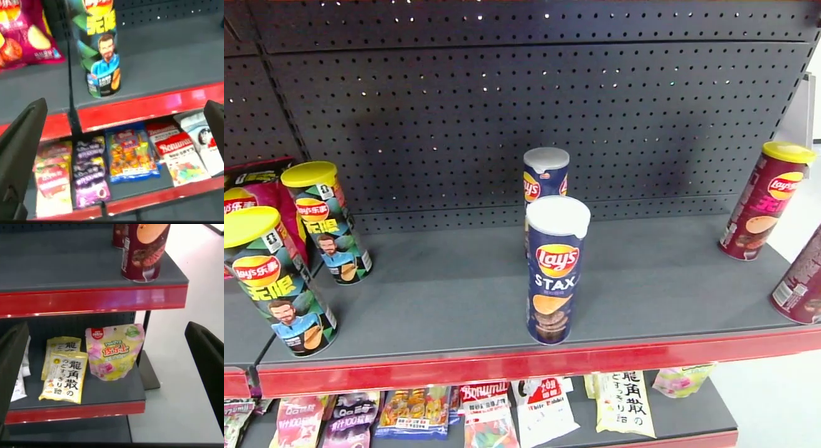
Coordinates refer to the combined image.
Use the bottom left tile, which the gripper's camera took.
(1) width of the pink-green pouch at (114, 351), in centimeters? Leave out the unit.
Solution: 16.4
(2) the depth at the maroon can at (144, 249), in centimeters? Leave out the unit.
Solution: 29.5
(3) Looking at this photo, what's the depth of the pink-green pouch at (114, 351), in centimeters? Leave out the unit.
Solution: 61.3
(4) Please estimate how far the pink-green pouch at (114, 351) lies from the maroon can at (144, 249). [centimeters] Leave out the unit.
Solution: 36.1
